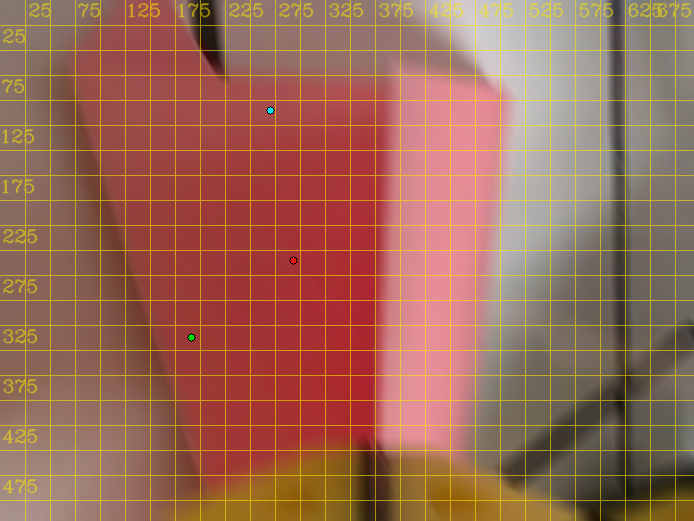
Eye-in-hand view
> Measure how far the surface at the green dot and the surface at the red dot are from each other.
Approx. 0.015 m
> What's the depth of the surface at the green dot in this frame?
Approx. 0.121 m
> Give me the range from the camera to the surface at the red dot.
Approx. 0.123 m
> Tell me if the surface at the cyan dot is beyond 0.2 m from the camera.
No
